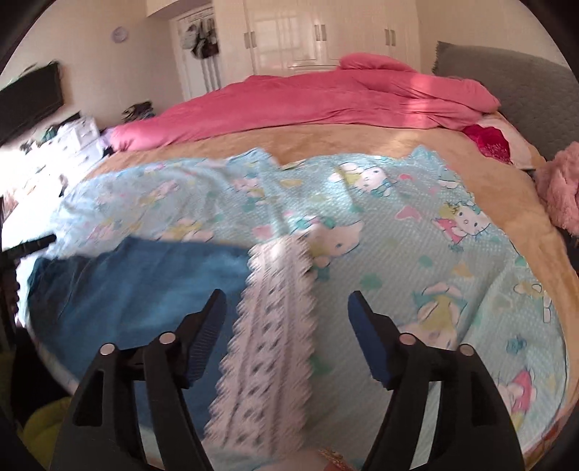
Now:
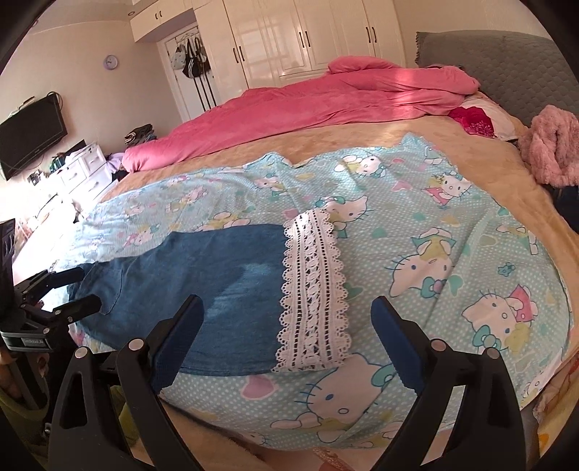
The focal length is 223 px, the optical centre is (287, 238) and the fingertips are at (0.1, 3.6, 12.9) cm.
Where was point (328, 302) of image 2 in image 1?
[284, 382]
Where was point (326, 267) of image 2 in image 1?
[290, 329]
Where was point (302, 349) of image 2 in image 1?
[236, 435]
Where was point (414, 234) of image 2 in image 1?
[417, 288]
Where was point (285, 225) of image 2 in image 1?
[251, 252]
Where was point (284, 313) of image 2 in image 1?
[224, 380]
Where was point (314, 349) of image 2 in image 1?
[253, 442]
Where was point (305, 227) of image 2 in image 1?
[275, 260]
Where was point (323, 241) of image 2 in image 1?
[292, 286]
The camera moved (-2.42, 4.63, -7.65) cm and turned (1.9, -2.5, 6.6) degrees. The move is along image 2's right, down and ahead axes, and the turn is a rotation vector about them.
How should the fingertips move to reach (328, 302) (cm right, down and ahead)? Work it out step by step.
Match in image 1: (284, 382)
Lens distortion: too large to triangulate
Depth ≈ 20.1 cm
Right of the camera ≈ 3.9 cm
Down from the camera ≈ 6.0 cm
Offset = (right, down, depth) - fingertips = (3.9, 6.0, 20.1) - (0.1, 3.6, 12.9) = (3.8, 2.4, 7.2) cm
Is that point where the fingertips would close? no
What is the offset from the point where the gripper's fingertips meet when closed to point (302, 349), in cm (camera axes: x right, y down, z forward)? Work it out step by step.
Match in image 1: (236, 435)
Lens distortion: too large to triangulate
Depth ≈ 17.7 cm
Right of the camera ≈ 1.3 cm
Down from the camera ≈ 9.7 cm
Offset = (right, down, depth) - fingertips = (1.3, 9.7, 17.7) - (0.1, 3.6, 12.9) = (1.2, 6.1, 4.8) cm
Is that point where the fingertips would close? no
